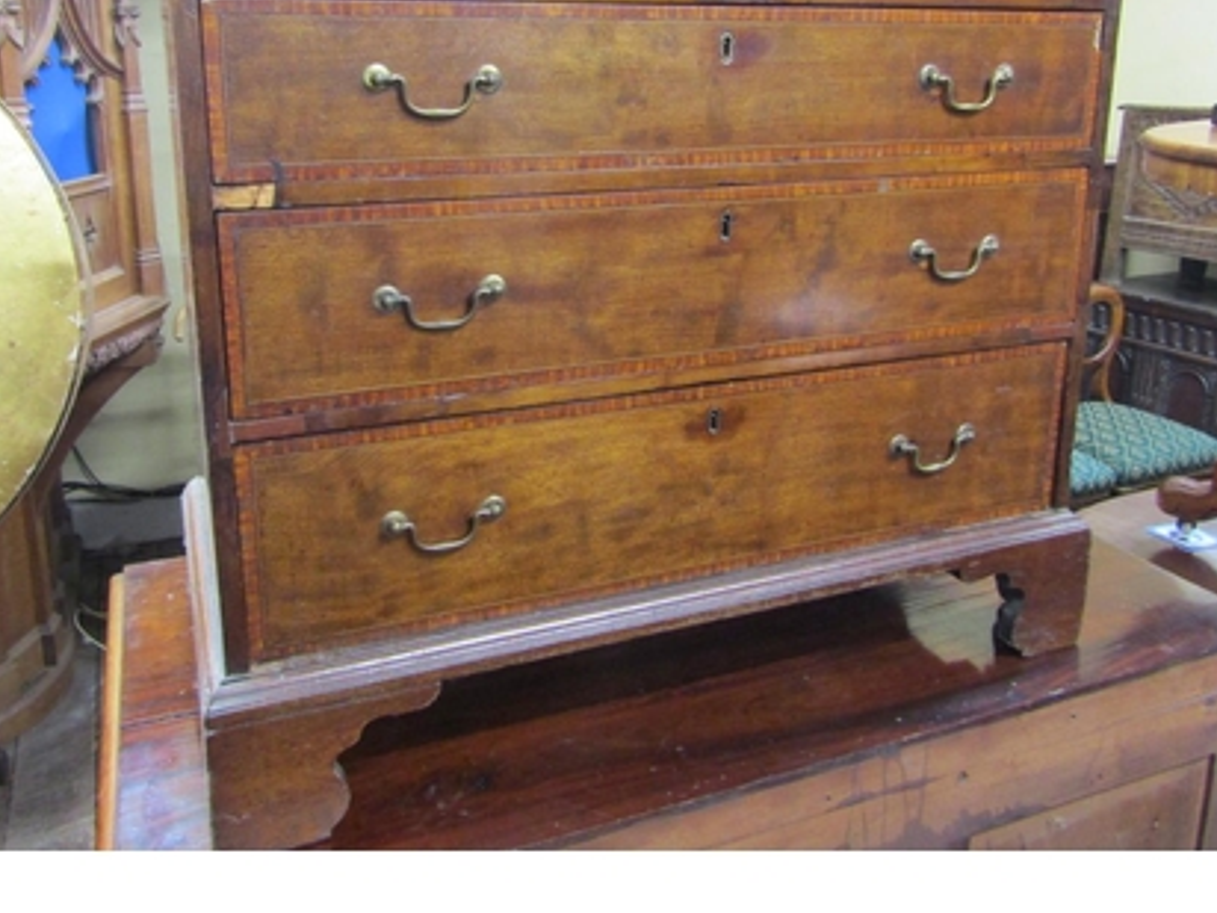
Depth-wise, the green cushion at (1141, 444) exceeds the bottom drawer at (633, 494) by 1.30 m.
Looking through the camera, the third long drawer at (633, 288) is about 1.36 m away.
Seen from the camera, the dark wood furniture at (763, 731) lies at a depth of 1.48 m.
Between the spot at (338, 75) and the spot at (143, 521), the one that lies farther from the camera is the spot at (143, 521).
The estimated depth of the mahogany chest of drawers at (612, 226) from the camera is 1.34 m.
Between the spot at (624, 421) and the spot at (1112, 459), the one closer to the camera is the spot at (624, 421).
In the real scene, the third long drawer at (633, 288) and the bottom drawer at (633, 494) are separated by 0.20 m, point to point.
